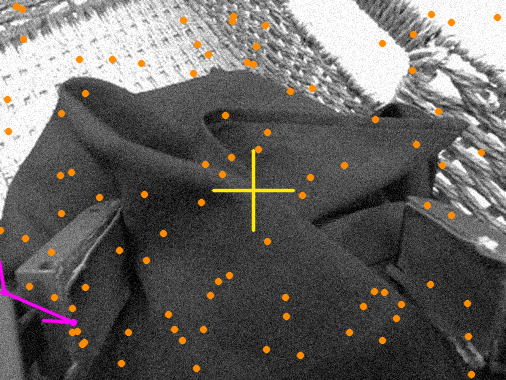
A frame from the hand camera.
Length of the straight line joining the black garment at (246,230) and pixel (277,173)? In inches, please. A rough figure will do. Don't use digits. One inch
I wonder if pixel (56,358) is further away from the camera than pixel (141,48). No
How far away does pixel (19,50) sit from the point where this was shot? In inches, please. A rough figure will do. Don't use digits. Ten inches
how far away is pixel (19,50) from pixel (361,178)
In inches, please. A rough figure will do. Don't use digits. Ten inches
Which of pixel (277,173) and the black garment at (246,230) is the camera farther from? Pixel (277,173)
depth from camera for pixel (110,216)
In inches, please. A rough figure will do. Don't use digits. Three inches
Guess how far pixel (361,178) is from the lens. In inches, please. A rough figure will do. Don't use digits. Four inches
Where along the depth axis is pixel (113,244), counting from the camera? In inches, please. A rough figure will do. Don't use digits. Three inches
